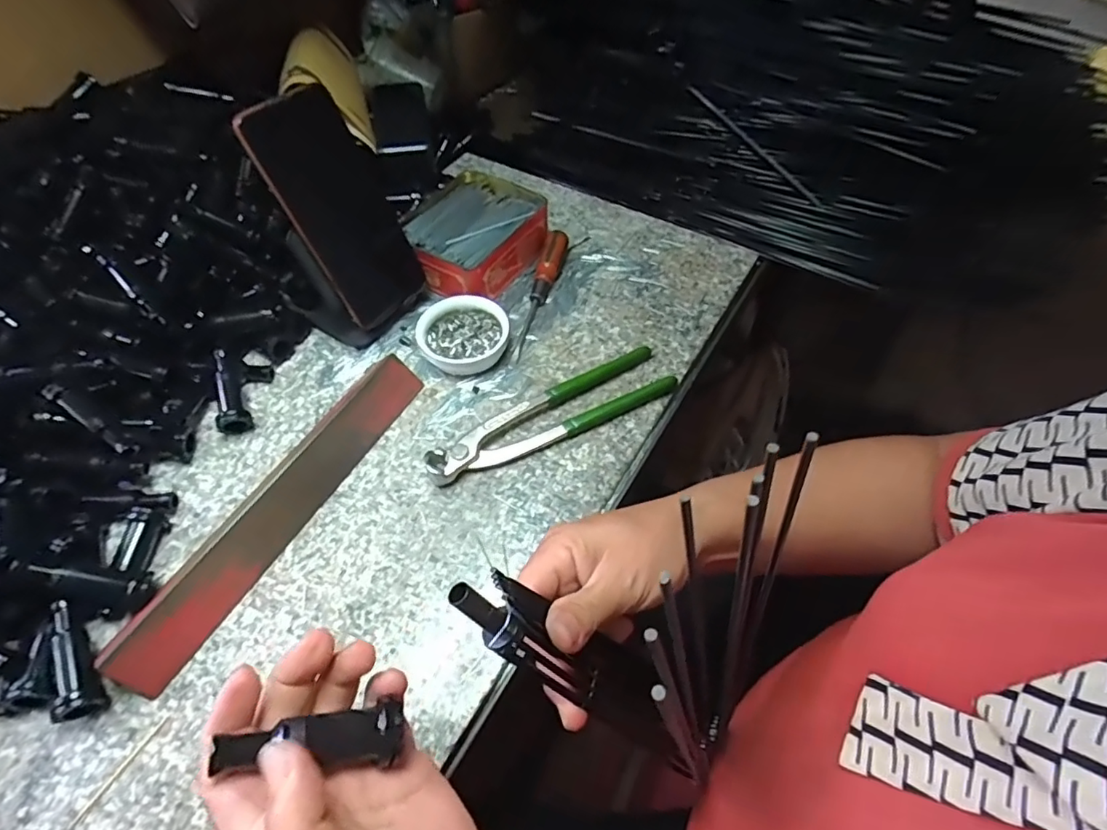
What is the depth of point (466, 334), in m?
0.457
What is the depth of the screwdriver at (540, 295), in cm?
50.4
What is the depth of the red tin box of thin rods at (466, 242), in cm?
52.8
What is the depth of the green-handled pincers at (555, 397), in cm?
42.9
